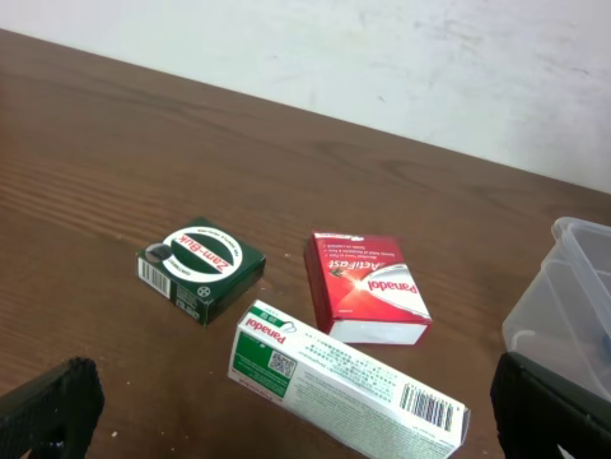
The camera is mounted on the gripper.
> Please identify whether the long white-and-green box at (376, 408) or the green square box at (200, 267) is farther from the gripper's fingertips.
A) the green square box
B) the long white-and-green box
A)
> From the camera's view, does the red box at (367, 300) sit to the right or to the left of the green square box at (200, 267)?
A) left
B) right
B)
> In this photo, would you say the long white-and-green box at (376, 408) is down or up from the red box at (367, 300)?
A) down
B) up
A)
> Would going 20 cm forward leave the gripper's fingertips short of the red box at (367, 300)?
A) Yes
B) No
B)
